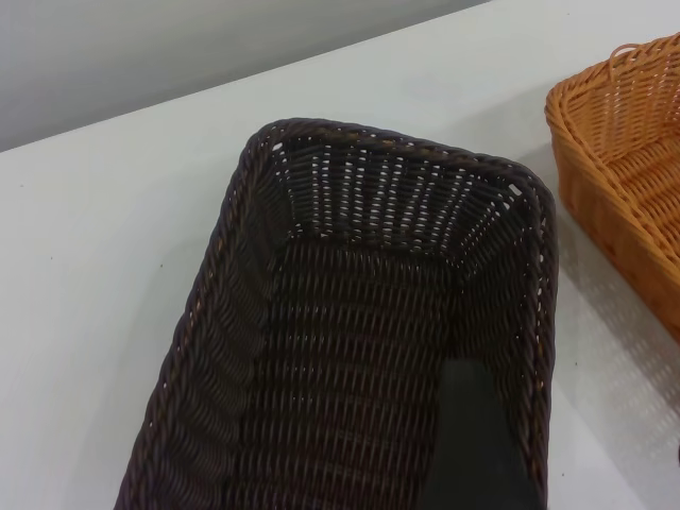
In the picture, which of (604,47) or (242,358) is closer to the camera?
(242,358)

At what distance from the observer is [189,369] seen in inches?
13.97

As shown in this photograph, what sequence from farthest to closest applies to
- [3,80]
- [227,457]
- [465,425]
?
[3,80] > [227,457] > [465,425]

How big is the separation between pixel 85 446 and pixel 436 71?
1.445ft

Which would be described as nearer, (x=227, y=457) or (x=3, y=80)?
(x=227, y=457)

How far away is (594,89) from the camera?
0.499 meters

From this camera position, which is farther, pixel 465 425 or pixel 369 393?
pixel 369 393

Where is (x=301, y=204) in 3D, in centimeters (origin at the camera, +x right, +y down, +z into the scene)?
(-3.4, -4.3, 48.3)

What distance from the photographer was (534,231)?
413 mm

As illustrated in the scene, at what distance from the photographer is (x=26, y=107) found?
0.610 metres

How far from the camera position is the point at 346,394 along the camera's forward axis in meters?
0.437

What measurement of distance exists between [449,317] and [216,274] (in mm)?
181

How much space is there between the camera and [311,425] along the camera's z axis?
427 mm

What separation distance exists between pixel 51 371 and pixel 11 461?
0.207ft

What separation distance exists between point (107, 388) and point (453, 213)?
0.272 meters

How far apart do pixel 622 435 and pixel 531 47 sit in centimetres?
38.2

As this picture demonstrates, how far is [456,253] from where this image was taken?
494 millimetres

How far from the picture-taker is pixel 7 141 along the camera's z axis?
2.081 feet

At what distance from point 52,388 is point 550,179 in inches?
16.71

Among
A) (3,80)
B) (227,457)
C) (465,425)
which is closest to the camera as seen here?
(465,425)

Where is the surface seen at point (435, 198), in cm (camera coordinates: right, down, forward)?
(6.3, -4.6, 46.6)

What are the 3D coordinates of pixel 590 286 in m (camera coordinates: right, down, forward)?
(0.190, 0.019, 0.511)

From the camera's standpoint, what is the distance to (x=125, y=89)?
64.1 cm
